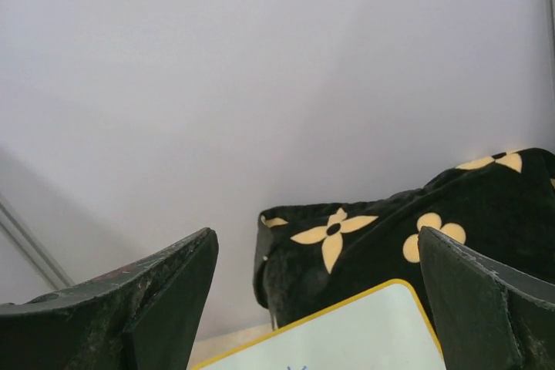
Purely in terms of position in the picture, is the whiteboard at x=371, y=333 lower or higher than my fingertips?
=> Lower
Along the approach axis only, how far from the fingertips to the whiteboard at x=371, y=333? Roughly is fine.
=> Approx. 6 cm
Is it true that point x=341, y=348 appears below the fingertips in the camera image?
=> Yes
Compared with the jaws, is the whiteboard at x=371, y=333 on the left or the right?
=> Right
